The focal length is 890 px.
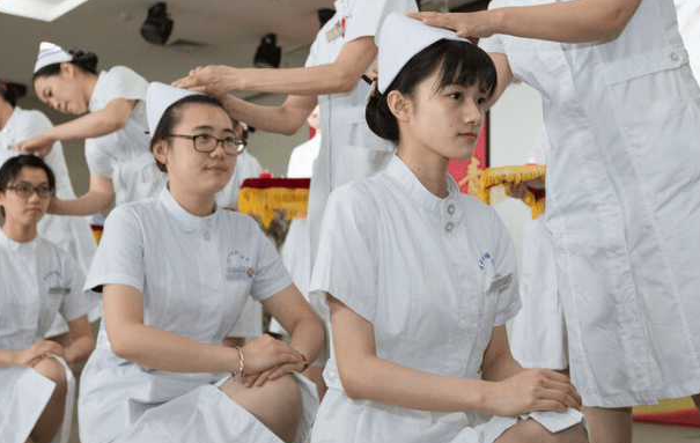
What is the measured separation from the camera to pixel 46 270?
2.93 metres

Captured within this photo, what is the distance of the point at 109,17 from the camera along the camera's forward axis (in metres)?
7.36

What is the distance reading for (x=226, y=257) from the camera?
197cm

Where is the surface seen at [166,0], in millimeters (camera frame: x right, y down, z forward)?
(-1454, -1746, 6942)

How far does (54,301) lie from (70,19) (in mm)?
5094

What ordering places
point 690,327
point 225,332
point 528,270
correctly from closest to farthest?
point 690,327
point 225,332
point 528,270

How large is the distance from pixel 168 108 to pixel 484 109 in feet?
2.80

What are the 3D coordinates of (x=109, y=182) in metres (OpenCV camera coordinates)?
(-0.89, -0.15, 3.29)

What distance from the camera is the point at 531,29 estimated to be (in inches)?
61.1

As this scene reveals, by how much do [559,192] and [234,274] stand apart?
0.72m

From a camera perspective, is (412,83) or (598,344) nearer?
(412,83)

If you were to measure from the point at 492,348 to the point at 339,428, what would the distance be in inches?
12.5

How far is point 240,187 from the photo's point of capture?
383 cm

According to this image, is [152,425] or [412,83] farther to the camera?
[152,425]

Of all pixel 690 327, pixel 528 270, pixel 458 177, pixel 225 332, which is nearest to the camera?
pixel 690 327

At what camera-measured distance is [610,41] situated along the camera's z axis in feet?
5.67

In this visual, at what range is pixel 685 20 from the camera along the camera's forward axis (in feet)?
16.9

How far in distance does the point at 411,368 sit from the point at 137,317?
672mm

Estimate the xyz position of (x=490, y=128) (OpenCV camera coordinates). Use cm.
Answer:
(102, -67, 648)

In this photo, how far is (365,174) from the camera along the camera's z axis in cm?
221

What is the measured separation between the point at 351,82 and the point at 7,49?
704 centimetres

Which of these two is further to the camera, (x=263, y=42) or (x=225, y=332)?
(x=263, y=42)

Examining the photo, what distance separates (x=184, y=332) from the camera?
1.93 metres
